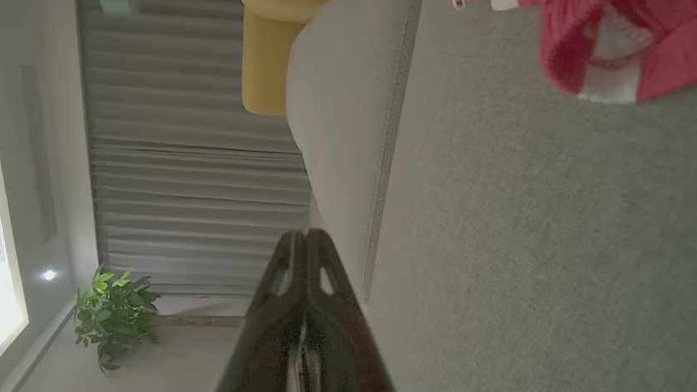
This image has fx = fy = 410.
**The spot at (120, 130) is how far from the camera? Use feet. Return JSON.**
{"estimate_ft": 11}

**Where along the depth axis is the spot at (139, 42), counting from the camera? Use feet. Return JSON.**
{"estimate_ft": 11}

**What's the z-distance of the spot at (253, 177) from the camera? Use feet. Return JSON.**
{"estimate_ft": 12}

